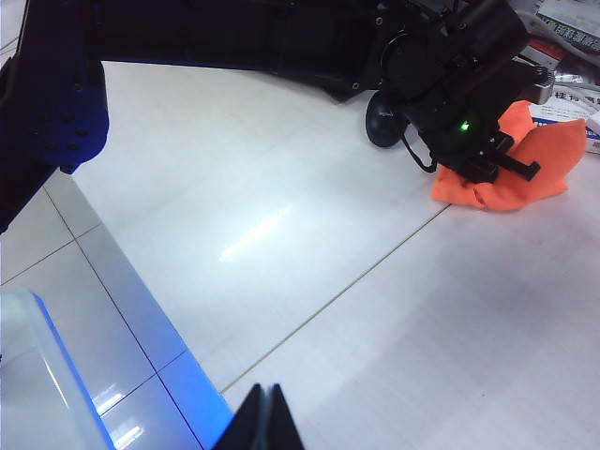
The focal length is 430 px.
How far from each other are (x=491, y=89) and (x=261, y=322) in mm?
322

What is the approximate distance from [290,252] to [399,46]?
0.257 metres

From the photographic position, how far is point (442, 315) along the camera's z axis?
44.2 centimetres

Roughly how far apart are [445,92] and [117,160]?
1.527 feet

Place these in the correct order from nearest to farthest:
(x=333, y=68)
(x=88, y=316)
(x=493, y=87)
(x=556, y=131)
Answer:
(x=333, y=68), (x=493, y=87), (x=556, y=131), (x=88, y=316)

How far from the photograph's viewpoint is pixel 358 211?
1.733 feet

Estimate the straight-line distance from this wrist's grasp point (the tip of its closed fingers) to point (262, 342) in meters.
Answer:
0.359

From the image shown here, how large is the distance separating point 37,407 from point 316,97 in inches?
21.35

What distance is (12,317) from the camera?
538 millimetres

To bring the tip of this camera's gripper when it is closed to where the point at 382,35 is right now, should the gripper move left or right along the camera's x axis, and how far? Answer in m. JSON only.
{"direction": "right", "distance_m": 0.069}

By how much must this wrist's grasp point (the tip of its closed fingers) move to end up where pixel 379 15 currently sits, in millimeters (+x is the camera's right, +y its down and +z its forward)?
(64, -192, 223)

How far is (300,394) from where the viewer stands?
1.344ft

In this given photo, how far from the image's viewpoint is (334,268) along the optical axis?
1.590 feet

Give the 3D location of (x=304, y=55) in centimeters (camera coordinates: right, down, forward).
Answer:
(-0.1, -12.2, 31.2)

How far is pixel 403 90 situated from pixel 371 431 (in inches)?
11.92

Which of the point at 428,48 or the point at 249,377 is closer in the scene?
the point at 428,48

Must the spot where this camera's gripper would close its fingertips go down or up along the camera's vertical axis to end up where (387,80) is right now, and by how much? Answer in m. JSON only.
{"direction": "up", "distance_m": 0.158}

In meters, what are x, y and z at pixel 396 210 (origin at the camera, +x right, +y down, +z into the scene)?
(0.112, -0.016, 0.524)

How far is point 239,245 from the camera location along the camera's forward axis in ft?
1.689

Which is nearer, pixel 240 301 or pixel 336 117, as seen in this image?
pixel 240 301

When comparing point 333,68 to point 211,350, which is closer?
point 333,68

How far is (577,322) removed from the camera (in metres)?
0.425

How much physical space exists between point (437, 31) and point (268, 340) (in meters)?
0.325

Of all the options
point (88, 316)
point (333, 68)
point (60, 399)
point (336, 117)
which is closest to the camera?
point (333, 68)

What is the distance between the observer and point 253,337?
0.445 meters

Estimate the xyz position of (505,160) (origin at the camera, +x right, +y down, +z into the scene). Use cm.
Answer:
(20.2, -6.3, 43.2)

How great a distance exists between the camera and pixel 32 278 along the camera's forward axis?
4.842 feet
